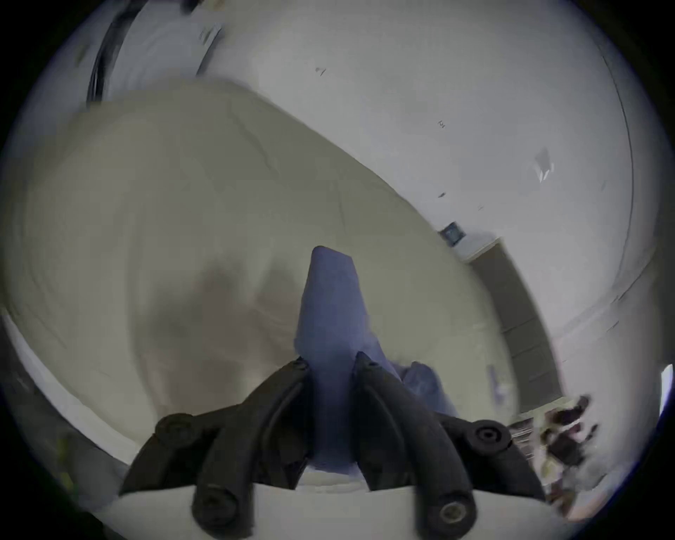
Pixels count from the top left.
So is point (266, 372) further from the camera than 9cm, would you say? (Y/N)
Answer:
Y
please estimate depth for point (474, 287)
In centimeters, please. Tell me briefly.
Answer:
The camera is separated from point (474, 287) by 100.4cm.
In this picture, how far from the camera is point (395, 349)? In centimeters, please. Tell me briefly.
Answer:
Point (395, 349) appears at a camera distance of 35.0cm.
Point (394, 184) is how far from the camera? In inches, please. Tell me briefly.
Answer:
Point (394, 184) appears at a camera distance of 41.7in.
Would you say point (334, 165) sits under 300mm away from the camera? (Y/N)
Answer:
N
